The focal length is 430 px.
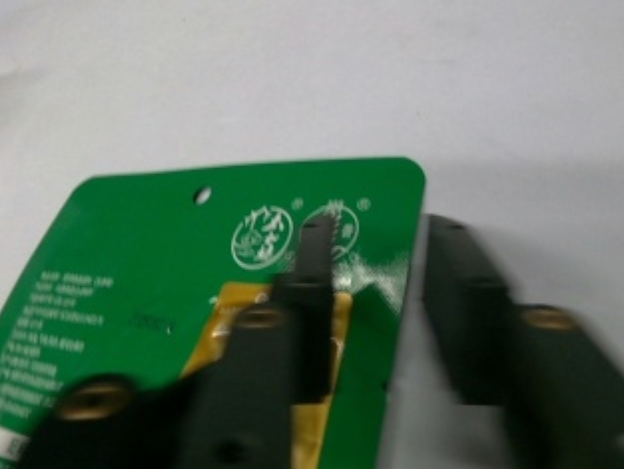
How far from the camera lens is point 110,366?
0.134m

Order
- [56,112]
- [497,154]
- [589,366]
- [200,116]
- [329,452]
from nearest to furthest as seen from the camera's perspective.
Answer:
[589,366], [329,452], [497,154], [200,116], [56,112]

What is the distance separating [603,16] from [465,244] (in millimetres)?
99

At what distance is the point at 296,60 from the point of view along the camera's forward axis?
18.0 cm

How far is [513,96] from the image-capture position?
127 mm

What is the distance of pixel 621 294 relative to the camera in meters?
0.093

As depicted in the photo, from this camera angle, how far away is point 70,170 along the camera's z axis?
0.217 meters

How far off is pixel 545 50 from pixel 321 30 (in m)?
0.090

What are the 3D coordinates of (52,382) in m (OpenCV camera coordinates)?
(-0.084, 0.048, 0.146)

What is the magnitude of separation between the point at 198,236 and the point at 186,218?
1.1cm

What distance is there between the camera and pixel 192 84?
20.5 centimetres

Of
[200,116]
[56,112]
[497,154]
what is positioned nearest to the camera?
[497,154]

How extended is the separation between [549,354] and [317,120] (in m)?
0.119

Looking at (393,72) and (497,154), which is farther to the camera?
(393,72)

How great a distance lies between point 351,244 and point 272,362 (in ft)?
0.180

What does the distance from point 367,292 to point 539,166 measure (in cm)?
6.0

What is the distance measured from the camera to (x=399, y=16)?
0.165 metres

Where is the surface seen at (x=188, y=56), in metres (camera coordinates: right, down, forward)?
(-0.060, -0.087, 0.217)

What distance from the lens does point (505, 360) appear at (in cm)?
7.0

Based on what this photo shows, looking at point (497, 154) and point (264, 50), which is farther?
point (264, 50)

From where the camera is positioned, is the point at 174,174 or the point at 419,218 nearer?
the point at 419,218

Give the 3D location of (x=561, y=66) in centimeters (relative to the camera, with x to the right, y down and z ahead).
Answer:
(7.5, -5.0, 12.5)

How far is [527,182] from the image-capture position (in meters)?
0.114
